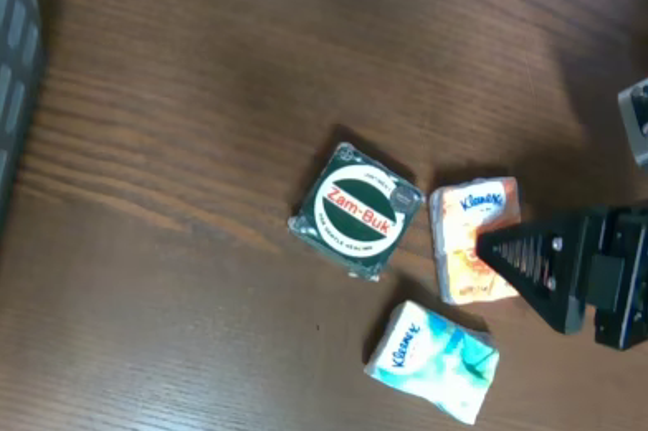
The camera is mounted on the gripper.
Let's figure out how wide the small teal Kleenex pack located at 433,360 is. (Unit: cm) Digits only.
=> 4.8
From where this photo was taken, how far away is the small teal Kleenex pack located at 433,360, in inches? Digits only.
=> 12.7
